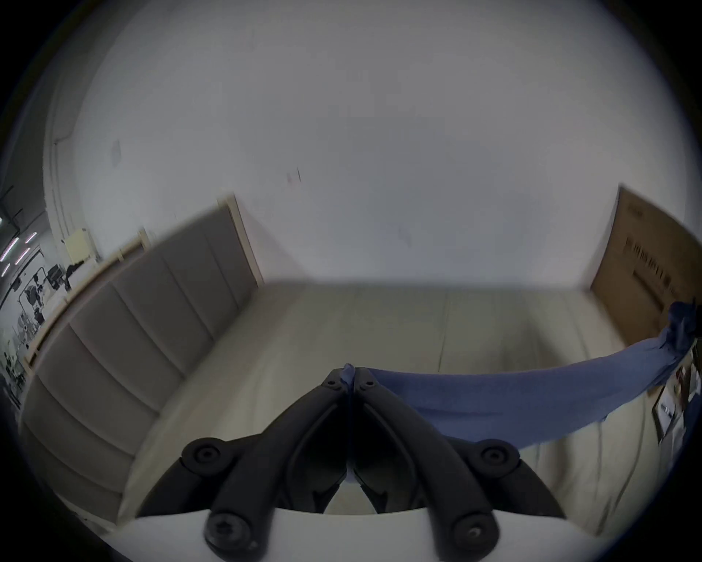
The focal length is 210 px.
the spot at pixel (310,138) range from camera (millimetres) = 498
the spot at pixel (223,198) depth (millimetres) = 619
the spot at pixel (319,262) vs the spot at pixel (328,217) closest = spot at pixel (328,217)
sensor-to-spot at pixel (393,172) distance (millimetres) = 516
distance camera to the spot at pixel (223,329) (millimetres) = 591
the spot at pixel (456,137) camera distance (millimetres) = 415
